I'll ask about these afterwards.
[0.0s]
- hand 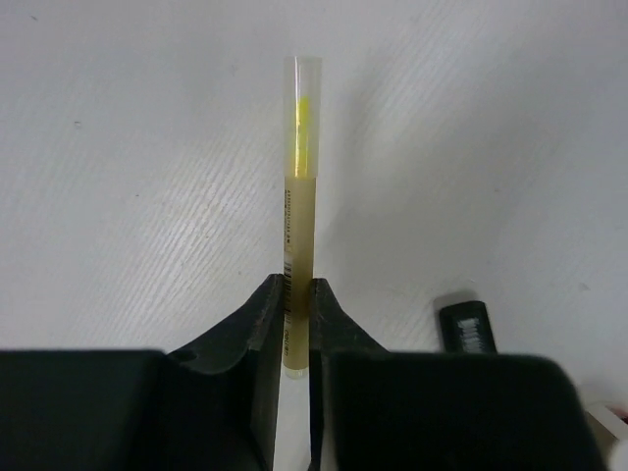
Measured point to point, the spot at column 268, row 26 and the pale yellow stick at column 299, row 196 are 3.9 in apart.
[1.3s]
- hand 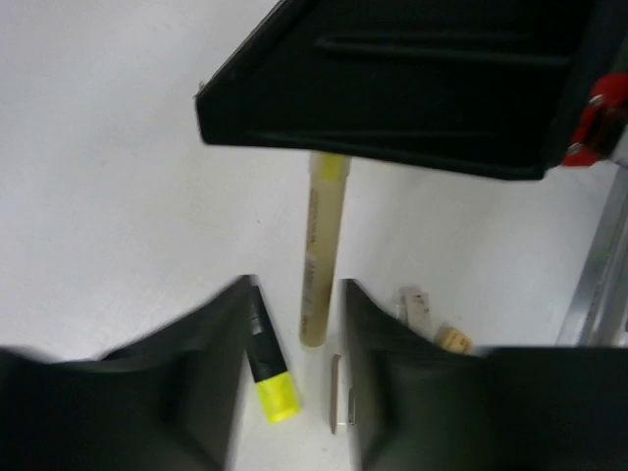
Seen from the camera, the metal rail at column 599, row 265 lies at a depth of 14.5 in.
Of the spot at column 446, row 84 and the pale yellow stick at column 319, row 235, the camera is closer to the spot at column 446, row 84.
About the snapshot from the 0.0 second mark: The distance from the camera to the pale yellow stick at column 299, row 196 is 5.1 in.
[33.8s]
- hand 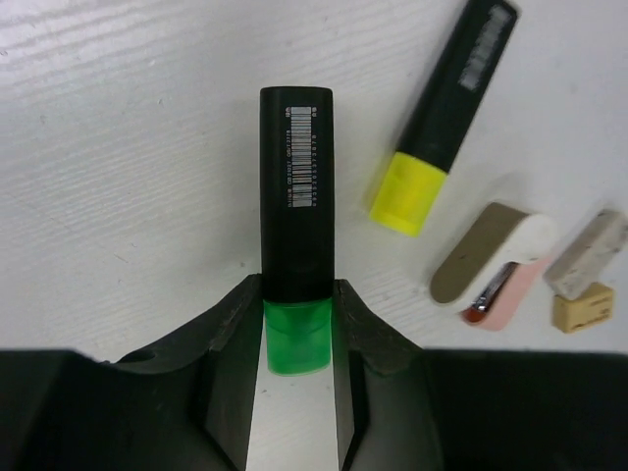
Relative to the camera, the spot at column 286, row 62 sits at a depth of 5.9 in.
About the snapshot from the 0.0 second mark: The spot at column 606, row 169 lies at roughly 7.1 in from the camera.
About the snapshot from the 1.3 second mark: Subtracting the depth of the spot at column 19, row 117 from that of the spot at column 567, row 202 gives 2.2 in.
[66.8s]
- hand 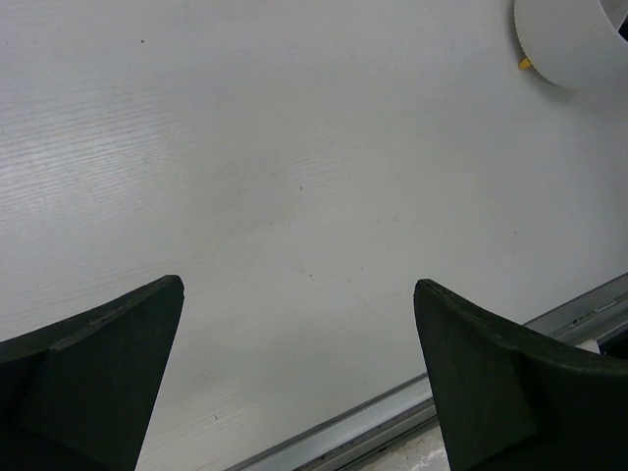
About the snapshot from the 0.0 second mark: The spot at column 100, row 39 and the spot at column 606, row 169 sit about 9.8 in from each other.
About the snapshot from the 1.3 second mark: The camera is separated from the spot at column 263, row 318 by 11.9 in.
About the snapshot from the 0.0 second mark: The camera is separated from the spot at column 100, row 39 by 7.1 in.
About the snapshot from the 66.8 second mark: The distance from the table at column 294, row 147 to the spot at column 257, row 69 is 2.8 in.
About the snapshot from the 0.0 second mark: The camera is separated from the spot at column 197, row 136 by 7.3 in.
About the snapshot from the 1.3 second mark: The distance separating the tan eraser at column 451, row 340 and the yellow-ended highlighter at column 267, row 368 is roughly 6.1 in.
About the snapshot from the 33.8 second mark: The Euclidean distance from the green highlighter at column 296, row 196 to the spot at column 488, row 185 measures 4.5 in.
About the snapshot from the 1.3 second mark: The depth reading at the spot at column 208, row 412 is 3.4 in.
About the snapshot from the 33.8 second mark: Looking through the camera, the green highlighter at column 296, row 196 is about 5.0 in away.
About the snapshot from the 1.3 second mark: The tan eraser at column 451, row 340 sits 12.6 in from the camera.
